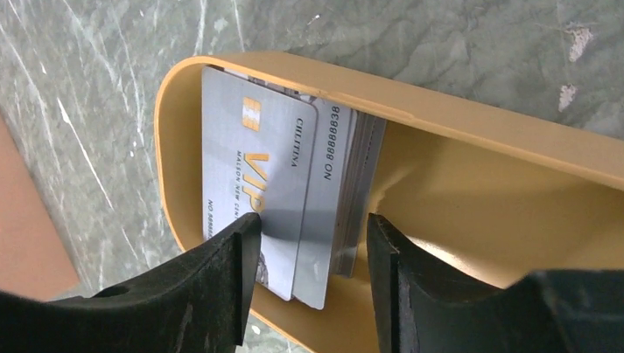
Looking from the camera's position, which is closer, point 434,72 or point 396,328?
point 396,328

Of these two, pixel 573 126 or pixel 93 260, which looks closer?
pixel 573 126

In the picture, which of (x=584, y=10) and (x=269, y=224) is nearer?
(x=584, y=10)

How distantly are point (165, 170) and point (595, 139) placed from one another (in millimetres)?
158

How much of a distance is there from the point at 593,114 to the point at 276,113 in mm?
95

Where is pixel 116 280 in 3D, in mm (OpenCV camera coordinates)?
(-182, 98, 361)

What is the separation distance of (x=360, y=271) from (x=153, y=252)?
0.19 m

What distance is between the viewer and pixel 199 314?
81mm

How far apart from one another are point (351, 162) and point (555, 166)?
0.06 m

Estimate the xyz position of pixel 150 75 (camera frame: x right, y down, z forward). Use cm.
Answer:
(-9.3, -5.9, 22.3)

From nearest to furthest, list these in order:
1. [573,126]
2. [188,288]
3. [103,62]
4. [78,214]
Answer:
[188,288]
[573,126]
[103,62]
[78,214]

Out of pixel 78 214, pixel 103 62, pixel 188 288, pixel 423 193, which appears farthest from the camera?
pixel 78 214

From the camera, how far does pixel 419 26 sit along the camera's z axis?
12.5cm

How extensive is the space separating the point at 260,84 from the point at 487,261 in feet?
0.33

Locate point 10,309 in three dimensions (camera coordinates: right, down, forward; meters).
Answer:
(-0.029, 0.013, 0.038)

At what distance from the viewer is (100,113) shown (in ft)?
0.90

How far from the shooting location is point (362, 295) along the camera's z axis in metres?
0.17

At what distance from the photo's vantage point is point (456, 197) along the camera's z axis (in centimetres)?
13.2

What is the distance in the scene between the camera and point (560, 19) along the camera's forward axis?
0.10 meters

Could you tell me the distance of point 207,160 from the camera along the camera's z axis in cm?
15.9

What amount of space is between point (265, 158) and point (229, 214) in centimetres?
3.8

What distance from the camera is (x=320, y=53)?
0.495 feet

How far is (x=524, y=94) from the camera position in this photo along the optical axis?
4.43 inches
